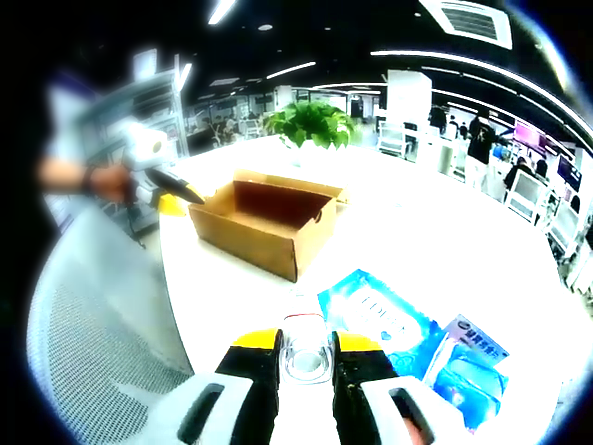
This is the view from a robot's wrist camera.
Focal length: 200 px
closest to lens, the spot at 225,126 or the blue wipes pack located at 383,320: The blue wipes pack located at 383,320
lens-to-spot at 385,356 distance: 70 mm
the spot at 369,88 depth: 4405 mm
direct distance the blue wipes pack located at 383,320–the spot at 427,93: 5994 mm
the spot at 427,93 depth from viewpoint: 3414 mm
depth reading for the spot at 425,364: 154 mm
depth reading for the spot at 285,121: 678 mm
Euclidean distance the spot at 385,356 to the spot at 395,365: 144 mm
